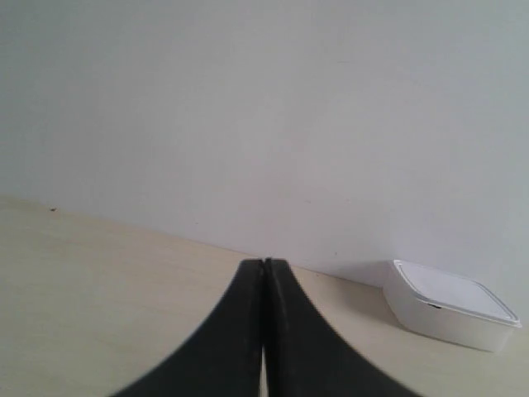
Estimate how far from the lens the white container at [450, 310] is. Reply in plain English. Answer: Depth: 60.5 cm.
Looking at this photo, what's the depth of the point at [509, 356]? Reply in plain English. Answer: Depth: 64.2 cm.
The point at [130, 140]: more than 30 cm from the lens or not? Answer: yes
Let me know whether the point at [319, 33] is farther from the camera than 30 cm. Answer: yes
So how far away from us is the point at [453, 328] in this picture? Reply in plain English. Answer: 61.6 cm.
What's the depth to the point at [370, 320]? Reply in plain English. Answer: Approximately 62.2 cm.
